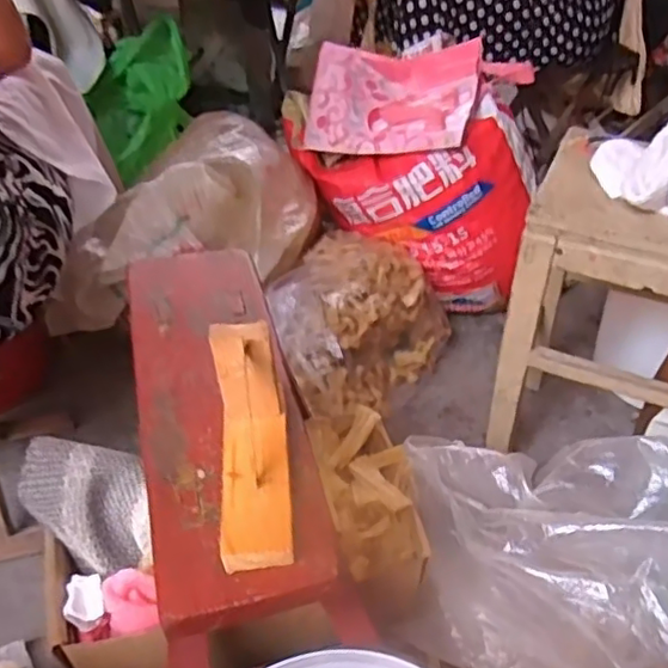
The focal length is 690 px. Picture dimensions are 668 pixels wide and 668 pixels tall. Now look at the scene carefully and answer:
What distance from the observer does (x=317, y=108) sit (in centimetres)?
117.0

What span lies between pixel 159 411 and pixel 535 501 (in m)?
0.45

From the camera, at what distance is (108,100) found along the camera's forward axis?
5.238 feet

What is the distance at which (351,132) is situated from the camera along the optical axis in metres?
1.14

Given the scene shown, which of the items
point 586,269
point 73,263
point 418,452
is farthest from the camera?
point 73,263

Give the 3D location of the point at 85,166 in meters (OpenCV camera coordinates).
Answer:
(-0.286, -0.189, 0.941)

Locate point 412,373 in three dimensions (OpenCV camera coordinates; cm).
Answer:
(13.8, 7.1, 114.5)

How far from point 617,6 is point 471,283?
73.4cm

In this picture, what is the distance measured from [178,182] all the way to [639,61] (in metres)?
1.05

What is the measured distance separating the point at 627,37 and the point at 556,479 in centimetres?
111.7

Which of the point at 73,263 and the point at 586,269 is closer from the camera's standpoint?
the point at 586,269

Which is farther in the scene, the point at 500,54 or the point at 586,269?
the point at 500,54

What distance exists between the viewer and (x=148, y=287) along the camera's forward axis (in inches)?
26.25

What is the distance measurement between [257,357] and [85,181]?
0.55 meters

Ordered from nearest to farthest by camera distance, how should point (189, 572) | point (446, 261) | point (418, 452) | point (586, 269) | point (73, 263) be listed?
point (189, 572) → point (586, 269) → point (418, 452) → point (73, 263) → point (446, 261)

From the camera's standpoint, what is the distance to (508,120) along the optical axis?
1.15 metres

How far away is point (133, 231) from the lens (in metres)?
0.98

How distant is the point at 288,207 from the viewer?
1.10 m

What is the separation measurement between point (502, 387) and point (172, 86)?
2.827ft

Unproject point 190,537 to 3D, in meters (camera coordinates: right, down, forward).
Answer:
(-0.092, 0.137, 0.463)

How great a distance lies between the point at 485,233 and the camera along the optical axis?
3.715 feet

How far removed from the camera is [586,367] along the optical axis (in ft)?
2.65

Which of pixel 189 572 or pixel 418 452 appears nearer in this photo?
pixel 189 572
